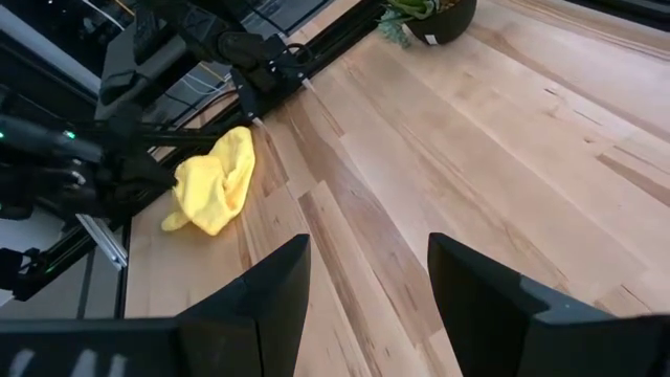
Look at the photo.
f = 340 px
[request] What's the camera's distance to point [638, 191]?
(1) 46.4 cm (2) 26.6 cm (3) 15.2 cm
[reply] 2
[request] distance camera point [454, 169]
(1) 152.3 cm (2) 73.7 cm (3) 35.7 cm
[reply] 3
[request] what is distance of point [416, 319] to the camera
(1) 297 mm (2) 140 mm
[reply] 1
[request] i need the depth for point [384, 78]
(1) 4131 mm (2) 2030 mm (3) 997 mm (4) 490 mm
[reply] 4
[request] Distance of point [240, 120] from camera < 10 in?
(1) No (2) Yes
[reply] 1
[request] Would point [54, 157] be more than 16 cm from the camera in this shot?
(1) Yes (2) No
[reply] 1
